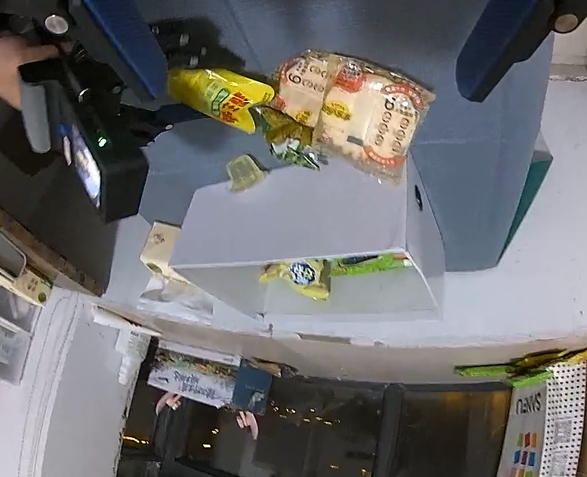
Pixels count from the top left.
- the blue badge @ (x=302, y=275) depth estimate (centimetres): 47
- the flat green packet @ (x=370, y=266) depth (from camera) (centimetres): 42
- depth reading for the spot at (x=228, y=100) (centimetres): 27
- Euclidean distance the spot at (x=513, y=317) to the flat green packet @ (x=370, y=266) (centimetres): 27
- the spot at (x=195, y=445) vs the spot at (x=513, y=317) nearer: spot at (x=513, y=317)
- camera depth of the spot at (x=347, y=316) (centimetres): 48
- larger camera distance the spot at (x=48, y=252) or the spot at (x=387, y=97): spot at (x=48, y=252)
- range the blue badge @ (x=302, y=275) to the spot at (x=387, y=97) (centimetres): 29
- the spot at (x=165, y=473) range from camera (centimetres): 99
